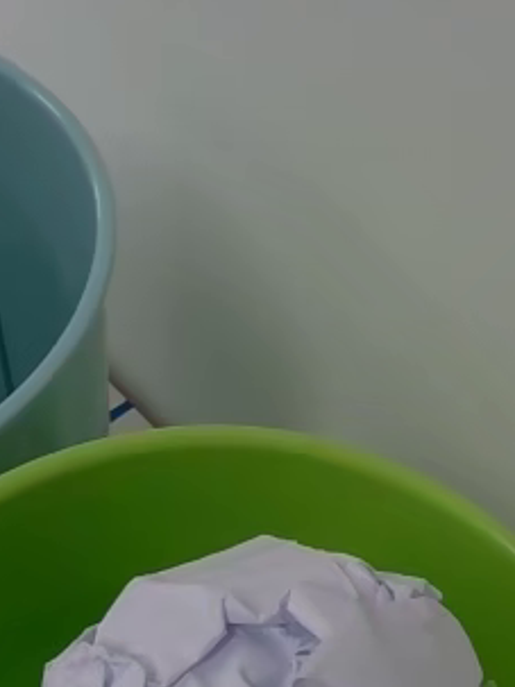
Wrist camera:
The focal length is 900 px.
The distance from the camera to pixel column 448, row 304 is 0.267 m.
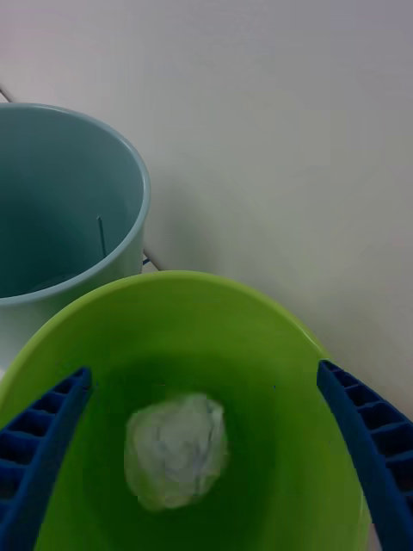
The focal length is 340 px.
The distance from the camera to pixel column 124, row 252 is 0.198 m.
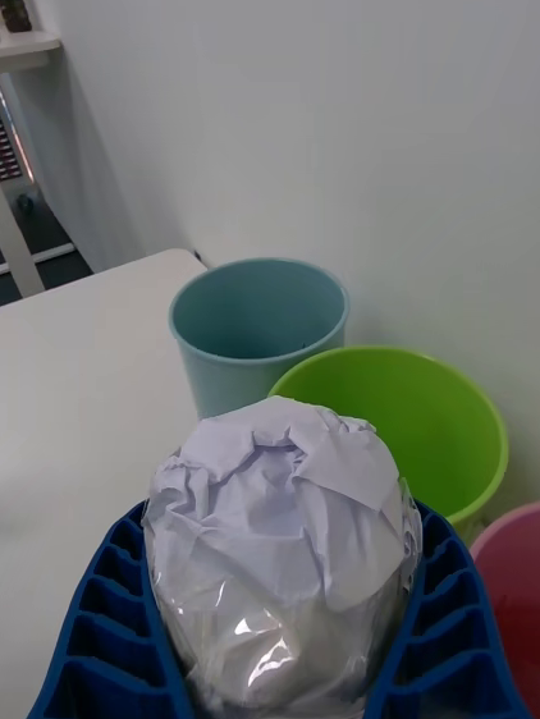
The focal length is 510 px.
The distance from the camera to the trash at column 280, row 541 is 0.092 m.
